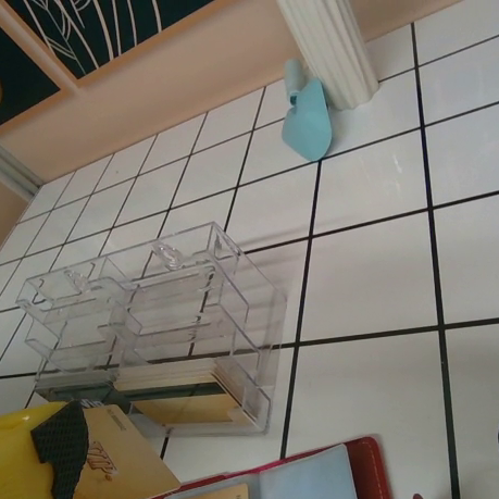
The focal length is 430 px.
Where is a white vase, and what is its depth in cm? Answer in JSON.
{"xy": [324, 27], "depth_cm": 38.3}
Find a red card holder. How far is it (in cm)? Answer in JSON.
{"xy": [363, 450], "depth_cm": 23.7}
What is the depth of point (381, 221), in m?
0.336
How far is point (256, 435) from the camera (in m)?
0.280
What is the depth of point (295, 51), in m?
0.568
